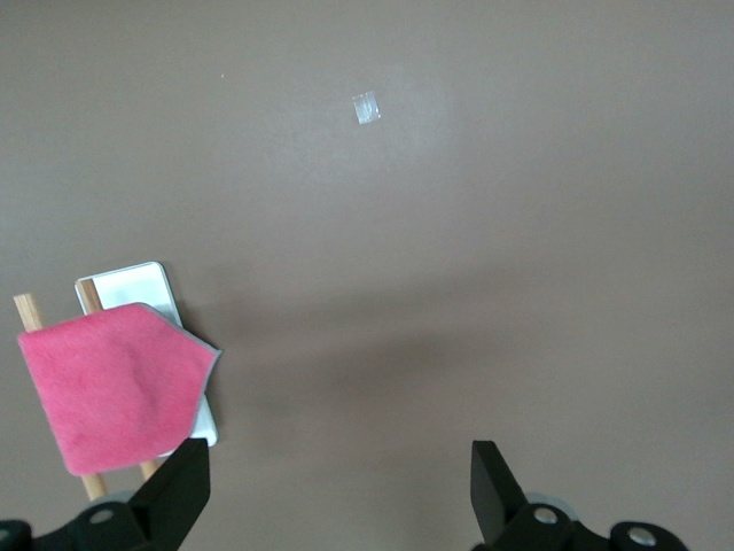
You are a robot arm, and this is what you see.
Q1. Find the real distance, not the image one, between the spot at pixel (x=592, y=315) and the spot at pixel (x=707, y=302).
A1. About 140 millimeters.

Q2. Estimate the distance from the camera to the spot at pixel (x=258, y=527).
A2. About 589 millimeters.

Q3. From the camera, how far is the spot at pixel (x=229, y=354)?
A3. About 546 millimeters.

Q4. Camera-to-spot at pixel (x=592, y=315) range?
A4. About 537 millimeters.

